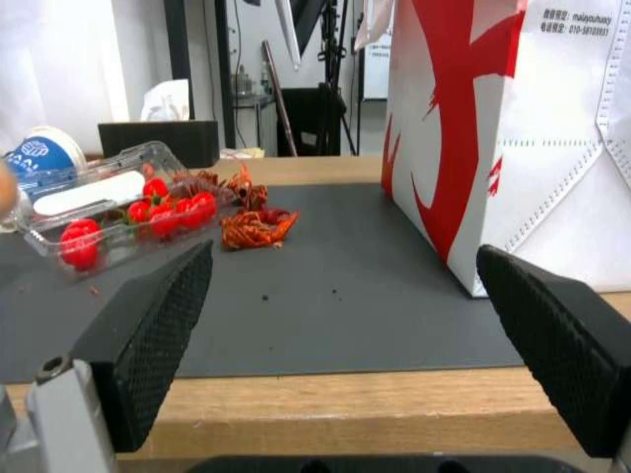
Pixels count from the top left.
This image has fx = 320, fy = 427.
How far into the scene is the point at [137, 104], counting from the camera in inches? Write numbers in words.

Thirty-one inches.

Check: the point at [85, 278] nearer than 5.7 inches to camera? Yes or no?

No.

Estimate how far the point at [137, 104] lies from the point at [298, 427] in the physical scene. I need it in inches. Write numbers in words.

Thirty-three inches.

